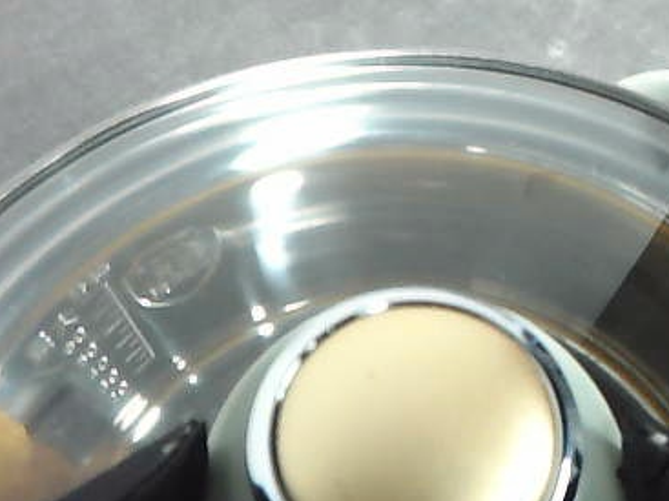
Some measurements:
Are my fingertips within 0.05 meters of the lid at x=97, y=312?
No
